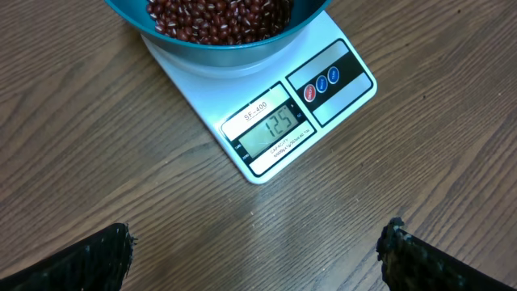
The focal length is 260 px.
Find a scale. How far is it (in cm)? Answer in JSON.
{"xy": [270, 104], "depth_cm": 22.6}
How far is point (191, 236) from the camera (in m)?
0.222
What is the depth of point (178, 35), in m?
0.196
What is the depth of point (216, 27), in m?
0.200
